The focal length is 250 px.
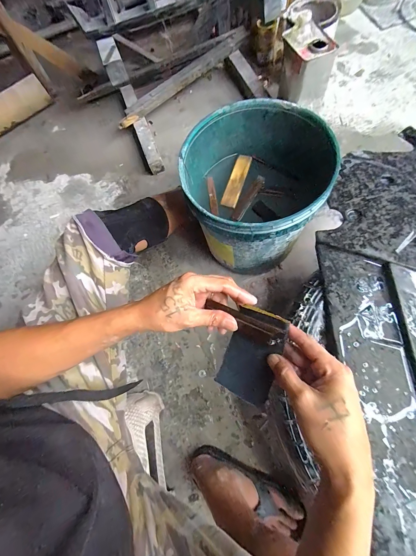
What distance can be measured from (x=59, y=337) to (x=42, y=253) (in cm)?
66.2

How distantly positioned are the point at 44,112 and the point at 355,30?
52.89 inches

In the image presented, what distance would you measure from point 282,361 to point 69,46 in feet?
6.038

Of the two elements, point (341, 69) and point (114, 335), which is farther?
point (341, 69)

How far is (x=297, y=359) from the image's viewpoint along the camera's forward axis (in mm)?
298

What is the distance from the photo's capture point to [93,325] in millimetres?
326

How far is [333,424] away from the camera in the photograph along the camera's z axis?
0.760 ft

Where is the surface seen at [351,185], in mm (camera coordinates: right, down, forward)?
(302, -195, 536)

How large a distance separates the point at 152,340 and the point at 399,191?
0.687 meters

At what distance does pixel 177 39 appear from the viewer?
3.631ft

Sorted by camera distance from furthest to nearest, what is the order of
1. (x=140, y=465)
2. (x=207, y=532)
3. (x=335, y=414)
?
(x=140, y=465) → (x=207, y=532) → (x=335, y=414)

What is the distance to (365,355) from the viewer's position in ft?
1.416

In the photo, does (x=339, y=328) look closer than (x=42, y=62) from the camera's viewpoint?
Yes

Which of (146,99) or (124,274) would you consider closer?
(124,274)

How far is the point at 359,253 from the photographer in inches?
19.32

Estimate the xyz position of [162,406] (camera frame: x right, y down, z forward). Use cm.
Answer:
(-12.0, 33.8, 67.0)

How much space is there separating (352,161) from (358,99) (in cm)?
60.2

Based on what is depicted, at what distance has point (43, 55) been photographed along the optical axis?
103.3cm

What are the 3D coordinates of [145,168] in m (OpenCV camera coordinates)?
(-0.230, -0.403, 0.935)

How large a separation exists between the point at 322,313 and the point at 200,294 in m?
0.261

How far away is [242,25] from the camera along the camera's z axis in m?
1.000

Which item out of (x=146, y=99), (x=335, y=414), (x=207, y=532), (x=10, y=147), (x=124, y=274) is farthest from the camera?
(x=10, y=147)

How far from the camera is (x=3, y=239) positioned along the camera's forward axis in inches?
35.67
